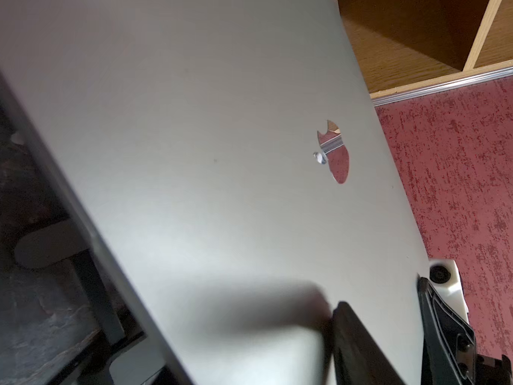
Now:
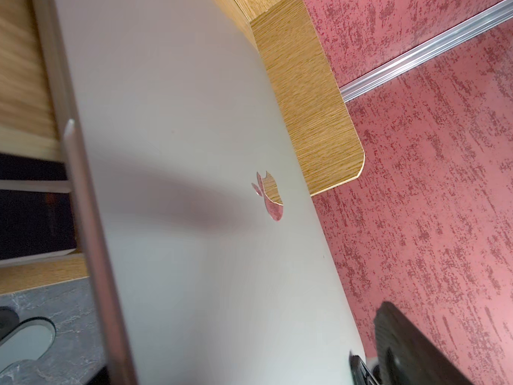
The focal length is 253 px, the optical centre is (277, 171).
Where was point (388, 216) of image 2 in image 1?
[464, 200]
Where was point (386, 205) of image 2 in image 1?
[462, 189]
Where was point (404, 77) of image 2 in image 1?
[501, 81]
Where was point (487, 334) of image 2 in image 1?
out of view
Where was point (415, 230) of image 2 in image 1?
[491, 218]
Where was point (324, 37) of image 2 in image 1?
hidden
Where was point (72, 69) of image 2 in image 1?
out of view
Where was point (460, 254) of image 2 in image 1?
out of view
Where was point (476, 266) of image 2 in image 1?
out of view
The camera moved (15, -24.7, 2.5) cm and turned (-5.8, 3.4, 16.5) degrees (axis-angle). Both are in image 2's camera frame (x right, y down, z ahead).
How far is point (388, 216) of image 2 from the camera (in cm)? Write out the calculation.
Match in image 1: (464, 200)
Lens distortion: small
Corrected for the turn = (464, 200) rotated by (5.8, -3.4, -16.5) degrees = (440, 124)
Disparity in y = 124 − 216 = -92 px
Pixels from centre = 124 − 171 = -47 px
Depth = (focal length × move down − pixels from centre × move ahead) / disparity = (253 × (-24.7) − (-47) × 2.5) / (-92) = (-6249.1 − (-117.5)) / (-92) = -6131.6 / (-92) = 66.6 cm
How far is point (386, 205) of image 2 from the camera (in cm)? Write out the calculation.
Match in image 1: (462, 189)
Lens distortion: small
Corrected for the turn = (462, 189) rotated by (5.8, -3.4, -16.5) degrees = (435, 114)
Disparity in y = 114 − 205 = -91 px
Pixels from centre = 114 − 171 = -57 px
Depth = (focal length × move down − pixels from centre × move ahead) / disparity = (253 × (-24.7) − (-57) × 2.5) / (-91) = (-6249.1 − (-142.5)) / (-91) = -6106.6 / (-91) = 67.1 cm
